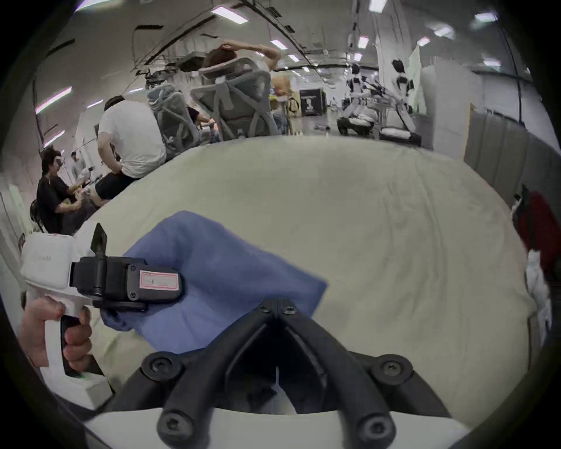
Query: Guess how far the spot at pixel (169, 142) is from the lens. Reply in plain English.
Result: 1.110m, roughly.
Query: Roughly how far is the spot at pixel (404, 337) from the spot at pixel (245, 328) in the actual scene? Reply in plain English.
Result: About 0.178m.
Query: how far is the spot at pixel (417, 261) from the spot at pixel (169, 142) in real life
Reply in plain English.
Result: Around 1.672m.
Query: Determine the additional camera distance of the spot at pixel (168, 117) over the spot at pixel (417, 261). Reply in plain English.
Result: That's about 0.854m.
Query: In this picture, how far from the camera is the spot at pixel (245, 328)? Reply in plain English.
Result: 0.071m.
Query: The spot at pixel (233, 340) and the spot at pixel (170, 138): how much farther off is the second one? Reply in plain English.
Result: Estimated 1.063m.
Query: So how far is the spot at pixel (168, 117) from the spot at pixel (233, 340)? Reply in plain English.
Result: approx 1.703m
